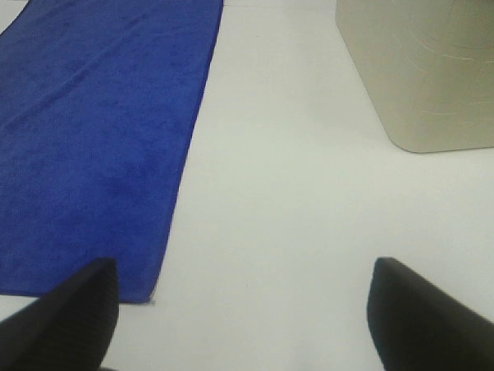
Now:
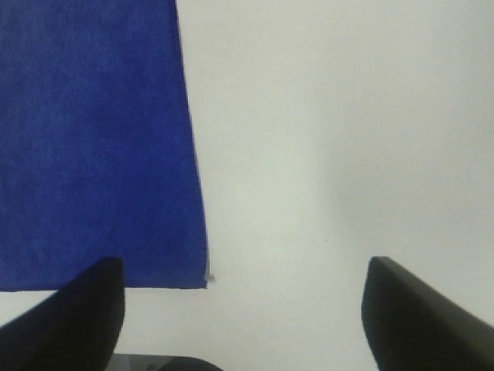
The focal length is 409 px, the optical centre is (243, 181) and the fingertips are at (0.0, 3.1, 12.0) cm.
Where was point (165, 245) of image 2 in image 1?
[125, 272]
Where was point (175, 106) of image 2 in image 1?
[170, 188]
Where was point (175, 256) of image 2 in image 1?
[130, 280]
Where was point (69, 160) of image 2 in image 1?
[74, 204]
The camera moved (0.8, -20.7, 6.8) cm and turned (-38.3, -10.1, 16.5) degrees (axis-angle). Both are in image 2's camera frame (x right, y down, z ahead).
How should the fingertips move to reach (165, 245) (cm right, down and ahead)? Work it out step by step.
In image 1: (125, 272)
Lens distortion: small
Without the rotation = (125, 272) rotated by (38.3, 10.1, -16.5) degrees = (187, 10)
Parallax in y = 10 - 245 = -235 px
Pixels from centre = 10 - 181 = -171 px
Depth = (focal length * move down - pixels from centre * move ahead) / parallax = (409 * (-20.7) - (-171) * 6.8) / (-235) = (-8466.3 - (-1162.8)) / (-235) = -7303.5 / (-235) = 31.1 cm
Right of the camera = (x - centre x) * depth / focal length = (165 - 243) * 31.1 / 409 = -5.9 cm
Down from the camera = (y - centre y) * depth / focal length = (245 - 181) * 31.1 / 409 = 4.9 cm
From the fingertips = (right, down, depth) - fingertips = (-5.9, 4.9, 31.1) - (0.0, 3.1, 12.0) = (-5.9, 1.8, 19.1) cm
Between the fingers? no
